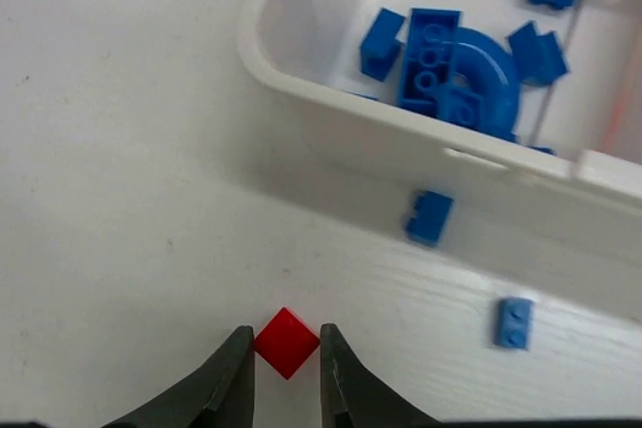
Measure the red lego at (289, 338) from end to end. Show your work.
Actual size ≈ 1.6 cm
Opposite edges: (267, 363), (303, 324)
Size in pixels = √((303 − 267)² + (363 − 324)²) = 53 px
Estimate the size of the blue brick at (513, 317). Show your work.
Actual size ≈ 1.5 cm
Opposite edges: (511, 349), (515, 298)
Size in pixels = √((515 − 511)² + (349 − 298)²) = 51 px
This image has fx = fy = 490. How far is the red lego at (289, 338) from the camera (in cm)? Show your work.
Depth = focal length × actual size / size in pixels = 490 × 1.6 / 53 = 14.8 cm
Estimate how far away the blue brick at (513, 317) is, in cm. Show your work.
Depth = focal length × actual size / size in pixels = 490 × 1.5 / 51 = 14.4 cm
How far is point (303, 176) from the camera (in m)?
0.167
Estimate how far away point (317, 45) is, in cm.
15.5
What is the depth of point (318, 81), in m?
0.165
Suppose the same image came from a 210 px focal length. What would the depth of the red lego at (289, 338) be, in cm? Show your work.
Depth = focal length × actual size / size in pixels = 210 × 1.6 / 53 = 6.3 cm
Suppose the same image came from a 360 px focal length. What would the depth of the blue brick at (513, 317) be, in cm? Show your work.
Depth = focal length × actual size / size in pixels = 360 × 1.5 / 51 = 10.6 cm
